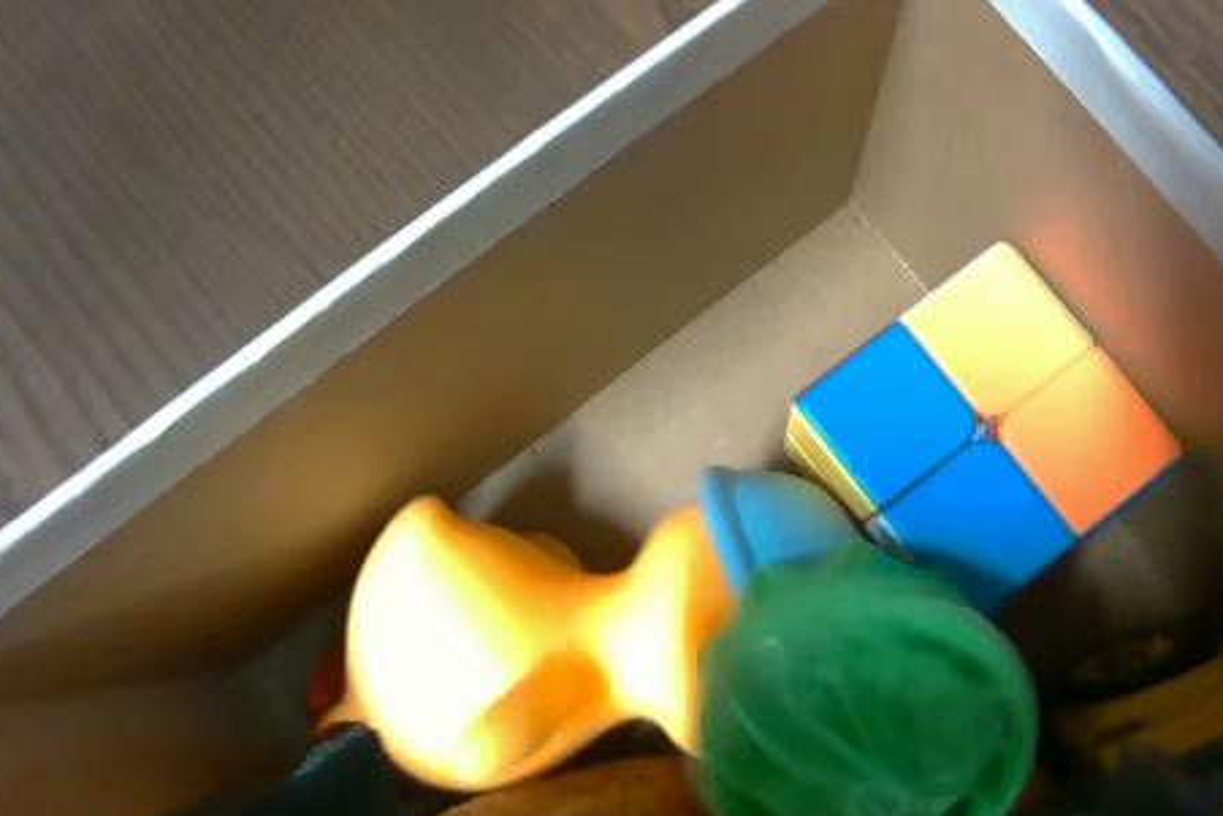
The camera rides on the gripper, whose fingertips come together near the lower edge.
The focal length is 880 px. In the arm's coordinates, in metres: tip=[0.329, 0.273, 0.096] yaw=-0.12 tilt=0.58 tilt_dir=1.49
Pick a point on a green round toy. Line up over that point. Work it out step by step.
Green round toy: at (869, 700)
Going straight down, the gripper lands at: (737, 761)
Gap right in the image: about 0.019 m
Gap up in the image: about 0.009 m
Image right, in the arm's axes = (cos(yaw), sin(yaw)) = (cos(-0.12), sin(-0.12)) = (0.993, -0.120)
Image up, in the arm's axes = (-sin(yaw), cos(yaw)) = (0.120, 0.993)
Move = gap right * image right + gap up * image up = 0.019 * (0.993, -0.120) + 0.009 * (0.120, 0.993) = (0.020, 0.007) m
New position = tip + move = (0.329, 0.273) + (0.020, 0.007) = (0.349, 0.280) m
Length of the move = sqrt(0.020^2 + 0.007^2) = 0.021 m
Lined up before moving (within 0.02 m)? 0.021 >= 0.02, so no
